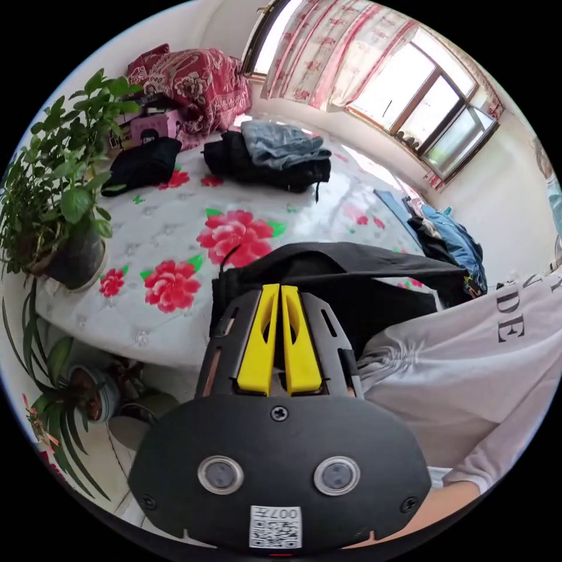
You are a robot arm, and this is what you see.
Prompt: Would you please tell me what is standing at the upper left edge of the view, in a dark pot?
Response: It is a leafy green plant.

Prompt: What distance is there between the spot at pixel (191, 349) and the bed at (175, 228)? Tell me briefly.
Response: Just about 0.321 m.

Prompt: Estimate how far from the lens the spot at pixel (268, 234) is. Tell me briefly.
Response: Estimated at 0.467 m.

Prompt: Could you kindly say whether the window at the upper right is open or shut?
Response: The window is open, with one pane swung out.

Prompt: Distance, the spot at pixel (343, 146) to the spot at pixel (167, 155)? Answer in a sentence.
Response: It comes to 1.736 m.

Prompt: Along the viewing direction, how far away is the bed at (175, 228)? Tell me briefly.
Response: Around 0.385 m.

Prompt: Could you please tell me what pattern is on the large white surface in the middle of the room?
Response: It has a pattern of red flowers with green leaves.

